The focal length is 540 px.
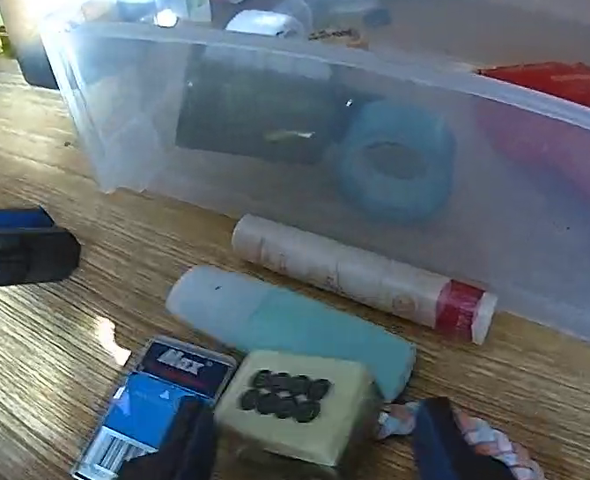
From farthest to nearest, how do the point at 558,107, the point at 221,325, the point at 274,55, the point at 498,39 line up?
the point at 498,39
the point at 221,325
the point at 274,55
the point at 558,107

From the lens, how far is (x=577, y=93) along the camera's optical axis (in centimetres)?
18.7

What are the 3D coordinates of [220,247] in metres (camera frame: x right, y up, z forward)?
(-0.026, -0.002, 0.186)

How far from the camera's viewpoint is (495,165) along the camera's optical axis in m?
0.12

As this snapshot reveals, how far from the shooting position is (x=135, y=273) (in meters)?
0.18

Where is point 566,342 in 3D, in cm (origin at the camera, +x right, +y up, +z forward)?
(8.1, -2.9, 14.6)

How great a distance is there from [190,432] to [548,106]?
97 mm

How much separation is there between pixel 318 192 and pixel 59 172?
0.14 metres

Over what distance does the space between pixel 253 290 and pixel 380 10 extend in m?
0.19

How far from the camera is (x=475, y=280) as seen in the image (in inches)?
5.97

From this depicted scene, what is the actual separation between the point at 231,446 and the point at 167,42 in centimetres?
11.1

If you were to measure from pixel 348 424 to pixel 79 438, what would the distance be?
78 mm

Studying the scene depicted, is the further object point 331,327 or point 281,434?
point 331,327

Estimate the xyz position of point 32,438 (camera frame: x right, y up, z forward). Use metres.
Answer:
(-0.078, -0.057, 0.139)

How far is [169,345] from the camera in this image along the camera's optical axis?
0.15 meters

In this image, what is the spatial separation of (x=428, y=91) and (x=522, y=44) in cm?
16.2

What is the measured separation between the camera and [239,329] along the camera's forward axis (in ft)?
0.48

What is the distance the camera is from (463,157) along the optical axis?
0.12 meters

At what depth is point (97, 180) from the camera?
0.694 ft

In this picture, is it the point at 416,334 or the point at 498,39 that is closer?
the point at 416,334

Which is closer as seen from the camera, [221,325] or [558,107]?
[558,107]

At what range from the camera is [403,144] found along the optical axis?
13.0 cm

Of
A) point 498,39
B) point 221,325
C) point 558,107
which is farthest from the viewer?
point 498,39
